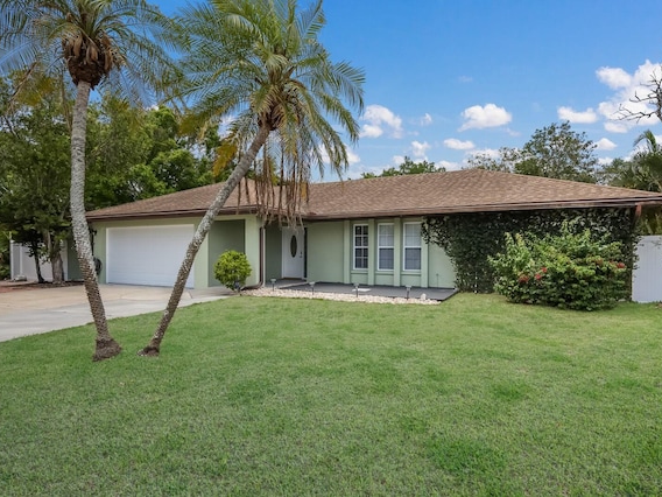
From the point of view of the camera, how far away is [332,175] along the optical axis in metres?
8.55

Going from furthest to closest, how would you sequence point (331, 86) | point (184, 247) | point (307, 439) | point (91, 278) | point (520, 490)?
point (184, 247) → point (331, 86) → point (91, 278) → point (307, 439) → point (520, 490)

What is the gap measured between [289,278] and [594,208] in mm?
10625

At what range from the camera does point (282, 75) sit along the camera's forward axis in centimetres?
669

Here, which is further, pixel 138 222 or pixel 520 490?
pixel 138 222

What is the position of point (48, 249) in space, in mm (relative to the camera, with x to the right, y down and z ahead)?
(-11092, 23, 16756)

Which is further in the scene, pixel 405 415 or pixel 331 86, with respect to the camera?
pixel 331 86

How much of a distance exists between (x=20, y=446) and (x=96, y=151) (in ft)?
50.9

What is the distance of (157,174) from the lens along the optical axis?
25033 millimetres

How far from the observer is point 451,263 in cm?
1334

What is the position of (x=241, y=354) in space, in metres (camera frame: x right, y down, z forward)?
(-1.28, 1.52, 6.06)

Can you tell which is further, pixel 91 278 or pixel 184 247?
pixel 184 247

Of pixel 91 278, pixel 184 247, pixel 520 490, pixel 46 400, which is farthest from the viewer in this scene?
pixel 184 247

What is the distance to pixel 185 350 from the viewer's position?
630 centimetres

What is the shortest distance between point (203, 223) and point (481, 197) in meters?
9.54

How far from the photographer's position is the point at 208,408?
410cm

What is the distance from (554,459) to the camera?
10.0ft

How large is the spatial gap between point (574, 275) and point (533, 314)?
4.94ft

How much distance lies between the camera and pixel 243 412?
3.99 m

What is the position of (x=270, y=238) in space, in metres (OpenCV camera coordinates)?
(-2.27, -0.38, 15.99)

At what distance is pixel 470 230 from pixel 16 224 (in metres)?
16.7

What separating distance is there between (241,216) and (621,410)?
12246mm

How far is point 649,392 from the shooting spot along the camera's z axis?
4.27 meters
